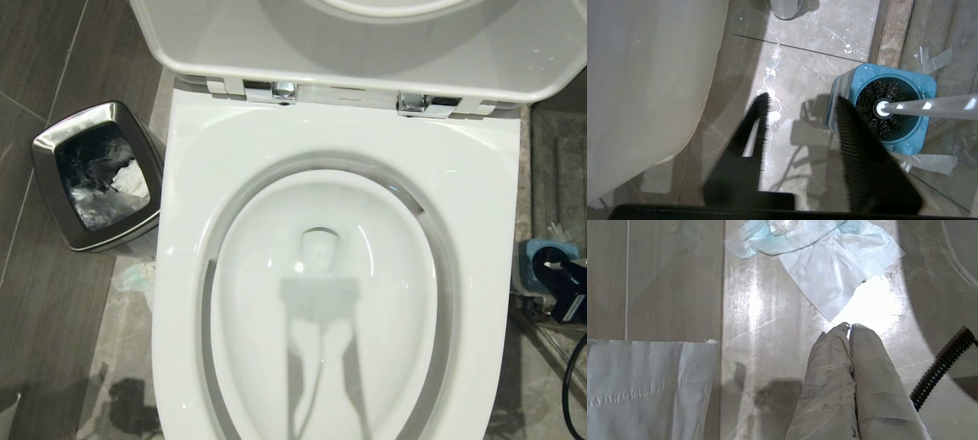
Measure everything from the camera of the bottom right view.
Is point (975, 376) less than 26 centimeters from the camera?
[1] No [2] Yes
1
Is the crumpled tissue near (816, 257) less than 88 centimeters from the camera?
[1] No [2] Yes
2
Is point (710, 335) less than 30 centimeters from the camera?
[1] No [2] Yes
1
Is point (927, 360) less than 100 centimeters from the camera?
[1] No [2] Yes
2
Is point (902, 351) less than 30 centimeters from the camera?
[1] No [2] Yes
1
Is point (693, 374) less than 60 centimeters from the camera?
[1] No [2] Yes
2
